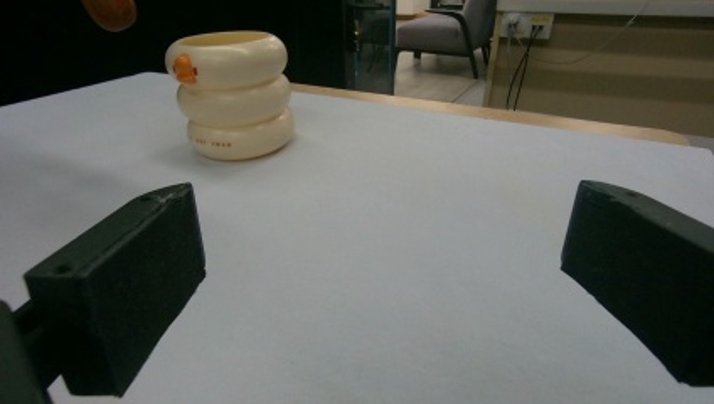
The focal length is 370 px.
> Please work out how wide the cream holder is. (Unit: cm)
9.7 centimeters
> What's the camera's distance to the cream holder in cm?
The depth is 30.4 centimeters.
